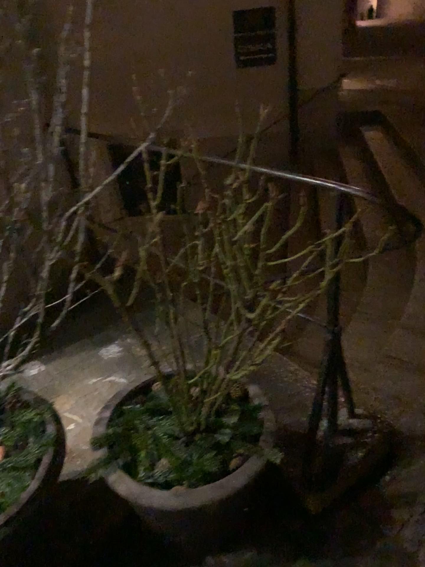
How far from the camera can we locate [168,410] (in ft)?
4.32

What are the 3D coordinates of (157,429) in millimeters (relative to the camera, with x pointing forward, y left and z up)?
(1263, 146, -408)

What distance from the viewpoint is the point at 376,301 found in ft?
10.2

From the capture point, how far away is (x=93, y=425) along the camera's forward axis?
1.72 meters

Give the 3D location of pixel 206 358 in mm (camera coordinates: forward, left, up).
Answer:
(1172, 14, -202)

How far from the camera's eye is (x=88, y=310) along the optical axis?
2436mm

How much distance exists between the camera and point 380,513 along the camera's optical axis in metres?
1.45

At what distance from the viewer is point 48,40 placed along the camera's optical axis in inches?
39.4

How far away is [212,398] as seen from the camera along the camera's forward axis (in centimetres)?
124

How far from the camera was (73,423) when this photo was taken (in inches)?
59.5

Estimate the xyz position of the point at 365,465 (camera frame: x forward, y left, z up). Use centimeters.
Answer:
(157, -51, -63)

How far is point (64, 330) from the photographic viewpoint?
90.2 inches

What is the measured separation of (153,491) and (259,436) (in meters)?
0.31

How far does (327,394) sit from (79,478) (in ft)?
2.77

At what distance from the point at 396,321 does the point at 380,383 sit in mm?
556

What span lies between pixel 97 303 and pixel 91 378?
0.57 metres
